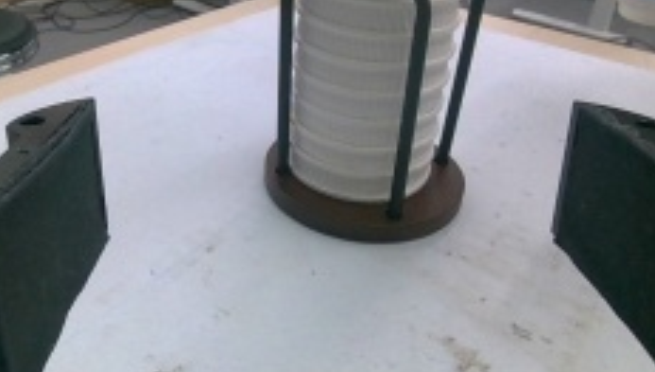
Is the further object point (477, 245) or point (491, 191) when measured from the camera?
point (491, 191)

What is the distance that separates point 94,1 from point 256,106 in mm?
2440

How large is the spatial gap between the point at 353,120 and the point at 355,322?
0.296 ft

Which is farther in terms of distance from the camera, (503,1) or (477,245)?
(503,1)

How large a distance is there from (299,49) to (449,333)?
143 millimetres

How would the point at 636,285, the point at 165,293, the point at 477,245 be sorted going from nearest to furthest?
1. the point at 636,285
2. the point at 165,293
3. the point at 477,245

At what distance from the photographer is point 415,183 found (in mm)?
316

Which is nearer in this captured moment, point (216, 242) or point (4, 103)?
point (216, 242)

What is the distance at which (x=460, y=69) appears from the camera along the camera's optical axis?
12.66 inches

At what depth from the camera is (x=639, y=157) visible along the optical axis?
89 mm

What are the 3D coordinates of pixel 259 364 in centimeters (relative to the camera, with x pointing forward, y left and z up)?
(23.5, 2.6, -6.6)

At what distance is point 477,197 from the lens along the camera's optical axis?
13.61 inches

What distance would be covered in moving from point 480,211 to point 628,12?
0.441 ft

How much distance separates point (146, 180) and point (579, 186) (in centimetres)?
26.4

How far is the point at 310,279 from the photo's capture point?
10.88 inches

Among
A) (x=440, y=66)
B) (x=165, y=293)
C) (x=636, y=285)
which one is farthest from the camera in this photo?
(x=440, y=66)

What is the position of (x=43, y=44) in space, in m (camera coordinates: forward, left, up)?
(2.106, 1.025, 0.510)

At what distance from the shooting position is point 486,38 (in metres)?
0.579

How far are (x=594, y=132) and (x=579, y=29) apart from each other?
2.837 m

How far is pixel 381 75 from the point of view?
273 millimetres

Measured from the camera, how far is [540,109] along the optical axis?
0.453 metres

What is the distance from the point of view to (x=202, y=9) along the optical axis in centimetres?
246.1

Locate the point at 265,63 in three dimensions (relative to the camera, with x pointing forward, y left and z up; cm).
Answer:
(48.0, 5.0, 9.7)
